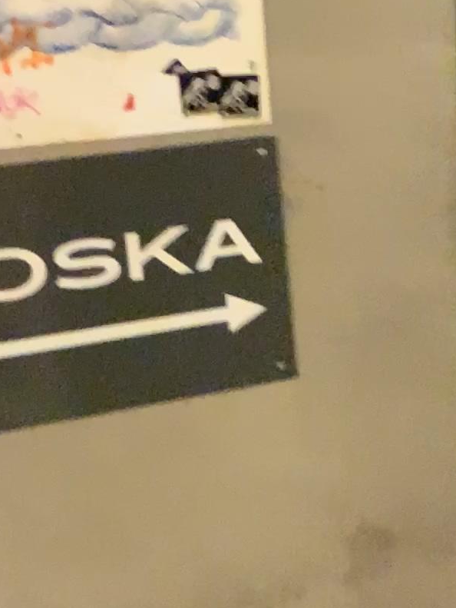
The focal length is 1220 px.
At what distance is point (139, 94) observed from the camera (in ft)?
6.09

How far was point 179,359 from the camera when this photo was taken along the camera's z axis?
194cm

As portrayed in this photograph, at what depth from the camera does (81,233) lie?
1.86m

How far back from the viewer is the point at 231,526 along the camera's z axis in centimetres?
201

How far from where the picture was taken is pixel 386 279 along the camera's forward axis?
205 centimetres

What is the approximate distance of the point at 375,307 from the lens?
204 cm

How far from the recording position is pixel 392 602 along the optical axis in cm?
214

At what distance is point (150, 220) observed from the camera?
189 centimetres
